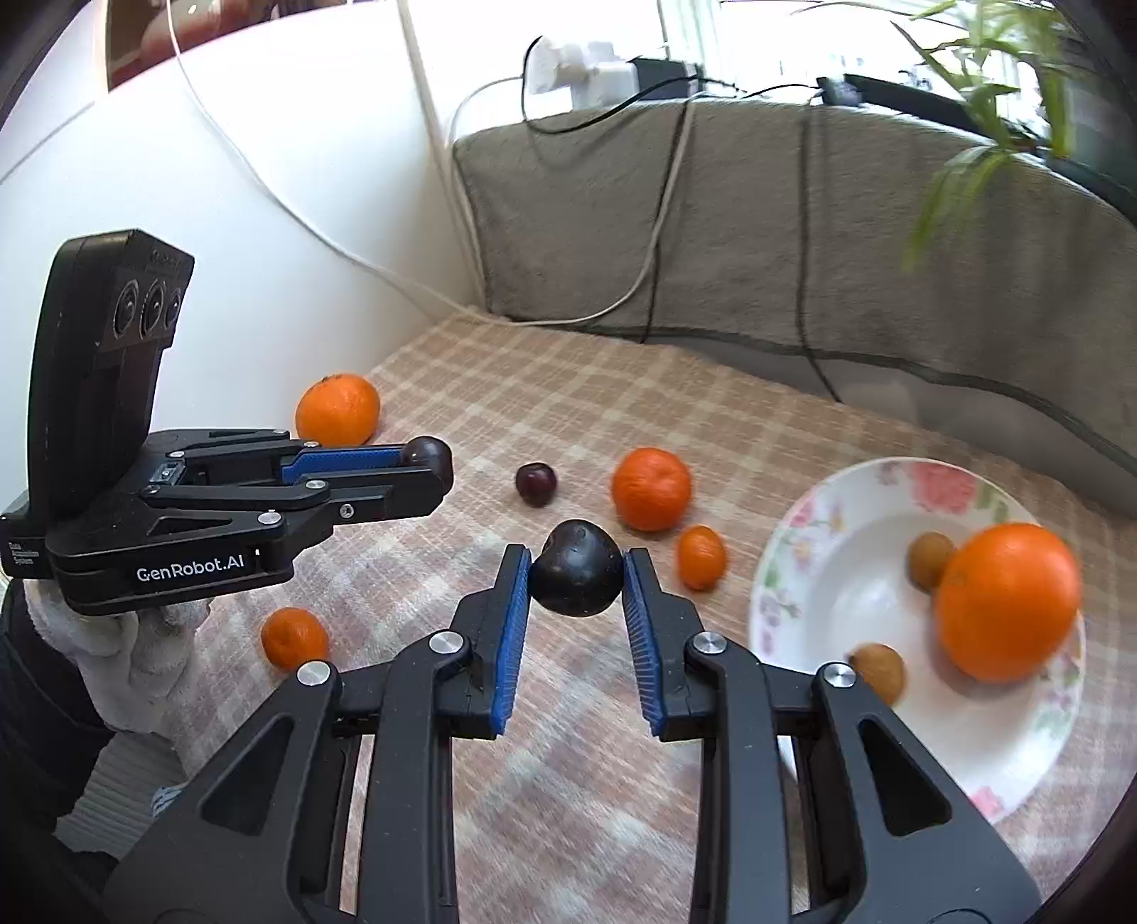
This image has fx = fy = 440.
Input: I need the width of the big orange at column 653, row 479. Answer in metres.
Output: 0.039 metres
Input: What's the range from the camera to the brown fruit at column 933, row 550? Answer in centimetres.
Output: About 14.3 centimetres.
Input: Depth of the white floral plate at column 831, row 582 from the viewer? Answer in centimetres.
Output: About 16.0 centimetres.
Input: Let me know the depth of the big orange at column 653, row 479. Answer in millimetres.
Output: Approximately 204 millimetres.
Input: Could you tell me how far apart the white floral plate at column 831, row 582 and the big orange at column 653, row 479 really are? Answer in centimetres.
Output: Estimated: 9.7 centimetres.
